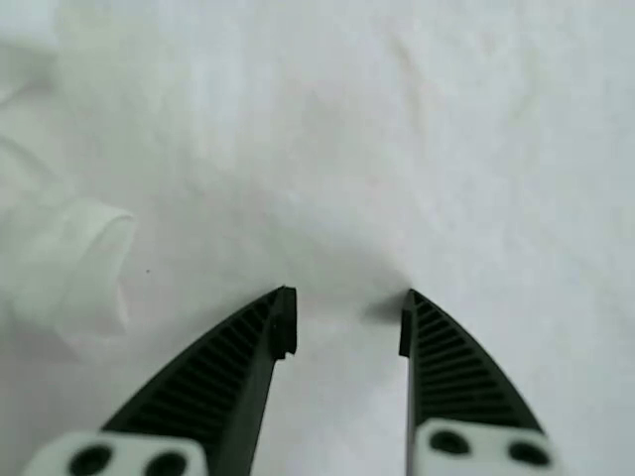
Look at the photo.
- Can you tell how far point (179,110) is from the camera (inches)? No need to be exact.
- Approx. 5 inches.
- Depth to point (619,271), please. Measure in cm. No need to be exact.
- Approx. 14 centimeters.
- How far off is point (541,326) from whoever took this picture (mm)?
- Approx. 145 millimeters.
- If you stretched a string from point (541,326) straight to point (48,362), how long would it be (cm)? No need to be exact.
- Approx. 16 centimeters.
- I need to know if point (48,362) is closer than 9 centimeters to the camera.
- No.
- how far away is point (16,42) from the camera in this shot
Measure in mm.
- Approx. 129 millimeters.
